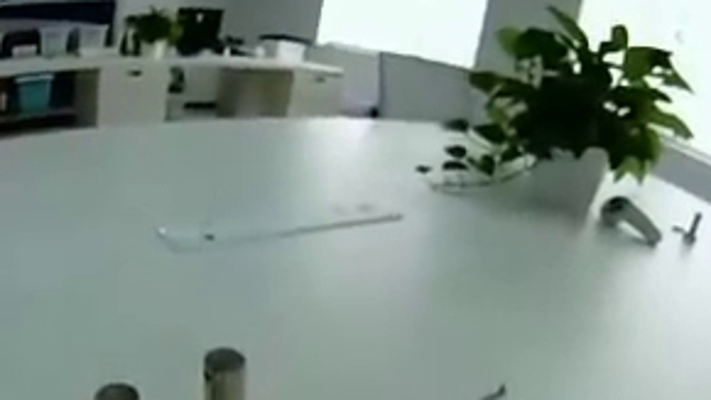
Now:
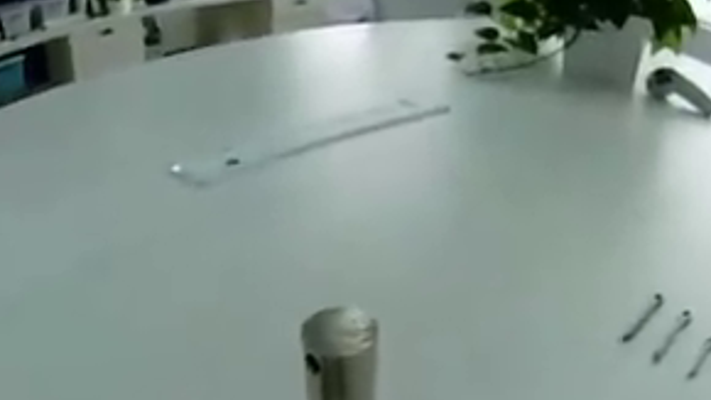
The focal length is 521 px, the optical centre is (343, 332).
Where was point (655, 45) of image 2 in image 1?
[616, 174]
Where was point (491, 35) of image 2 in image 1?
[458, 153]
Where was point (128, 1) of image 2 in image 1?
[161, 47]
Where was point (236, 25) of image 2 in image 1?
[256, 91]
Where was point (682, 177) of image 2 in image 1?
[587, 298]
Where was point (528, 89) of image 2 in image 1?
[484, 205]
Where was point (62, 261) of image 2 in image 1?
[65, 287]
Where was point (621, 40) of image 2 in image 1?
[579, 168]
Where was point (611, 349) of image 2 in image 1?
out of view
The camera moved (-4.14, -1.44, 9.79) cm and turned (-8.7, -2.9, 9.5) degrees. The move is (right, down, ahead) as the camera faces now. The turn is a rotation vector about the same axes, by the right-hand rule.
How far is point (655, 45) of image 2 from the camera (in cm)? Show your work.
In image 1: (616, 174)
Lens distortion: too large to triangulate
Estimated depth ≈ 68.7 cm
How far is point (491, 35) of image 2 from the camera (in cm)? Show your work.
In image 1: (458, 153)
Lens distortion: too large to triangulate
Estimated depth ≈ 61.1 cm
